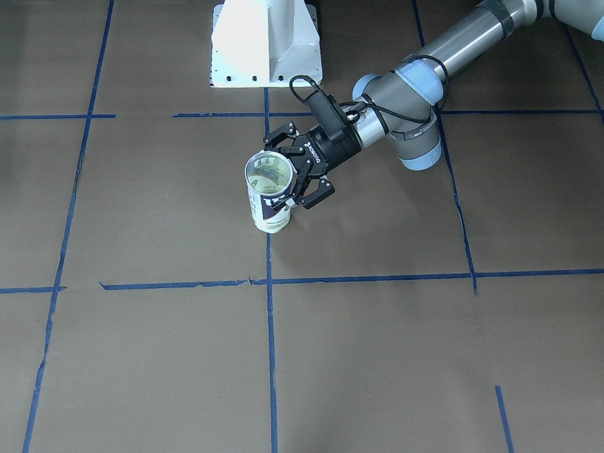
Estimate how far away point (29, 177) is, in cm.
90.4
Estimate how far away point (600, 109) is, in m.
1.05
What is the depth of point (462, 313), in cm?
82.6
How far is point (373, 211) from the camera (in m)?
0.91
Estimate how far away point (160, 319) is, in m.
0.80
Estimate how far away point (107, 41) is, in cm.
106.4
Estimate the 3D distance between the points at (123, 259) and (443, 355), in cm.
63.0
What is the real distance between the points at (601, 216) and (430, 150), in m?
0.46
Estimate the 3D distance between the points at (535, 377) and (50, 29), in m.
1.32
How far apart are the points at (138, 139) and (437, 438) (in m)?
0.83
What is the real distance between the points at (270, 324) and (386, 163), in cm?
43.5
